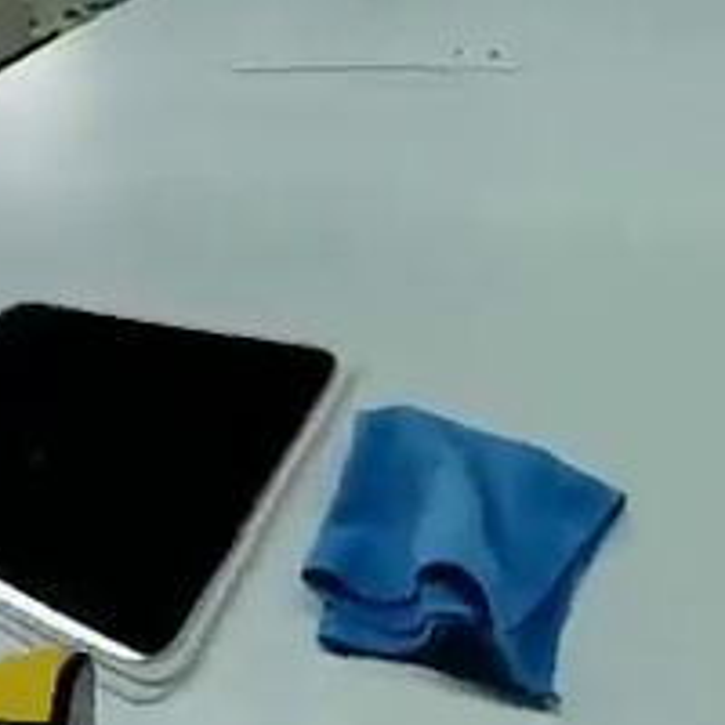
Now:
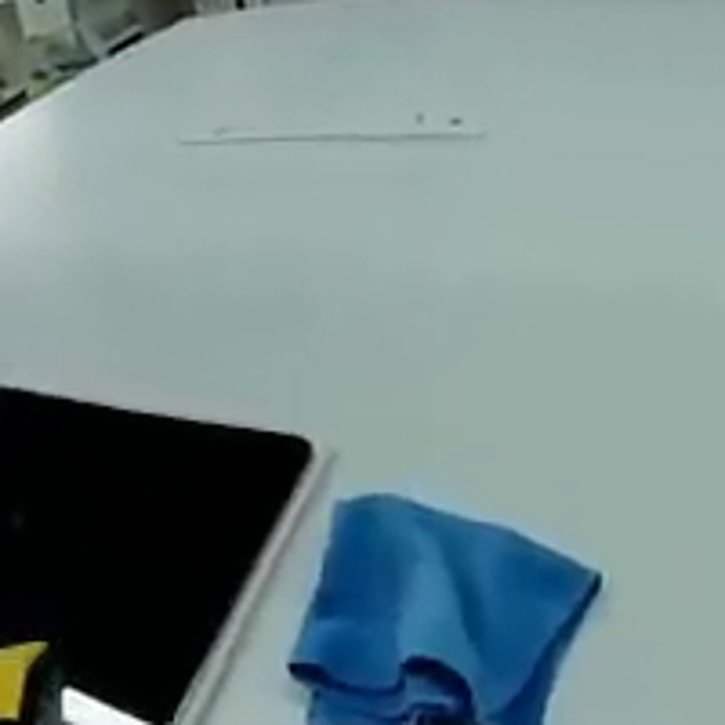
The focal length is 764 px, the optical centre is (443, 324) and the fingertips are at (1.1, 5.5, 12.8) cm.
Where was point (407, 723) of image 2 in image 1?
[421, 635]
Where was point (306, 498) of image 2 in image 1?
[328, 410]
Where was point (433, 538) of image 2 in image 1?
[455, 447]
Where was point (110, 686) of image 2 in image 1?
[120, 600]
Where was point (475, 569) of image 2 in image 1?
[498, 481]
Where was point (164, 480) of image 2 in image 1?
[185, 392]
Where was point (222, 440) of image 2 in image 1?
[246, 352]
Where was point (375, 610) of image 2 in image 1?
[393, 519]
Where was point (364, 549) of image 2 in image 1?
[384, 460]
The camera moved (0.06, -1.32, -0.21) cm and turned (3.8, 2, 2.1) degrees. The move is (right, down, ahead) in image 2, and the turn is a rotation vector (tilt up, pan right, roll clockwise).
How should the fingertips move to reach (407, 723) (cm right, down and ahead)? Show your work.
Same point in image 1: (421, 635)
Lens distortion: too large to triangulate
Depth by eye ~ 21.4 cm
Right of the camera ~ -1.1 cm
Down from the camera ~ 12.4 cm
Offset = (right, down, depth) - fingertips = (-1.1, 12.4, 21.4) - (1.1, 5.5, 12.8) = (-2.2, 6.9, 8.6) cm
Is that point where the fingertips would close? no
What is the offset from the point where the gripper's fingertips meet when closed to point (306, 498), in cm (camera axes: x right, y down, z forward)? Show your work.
Same point in image 1: (328, 410)
Lens distortion: too large to triangulate
Depth by eye ~ 30.2 cm
Right of the camera ~ -5.6 cm
Down from the camera ~ 7.1 cm
Offset = (right, down, depth) - fingertips = (-5.6, 7.1, 30.2) - (1.1, 5.5, 12.8) = (-6.7, 1.6, 17.4) cm
Is that point where the fingertips would close? no
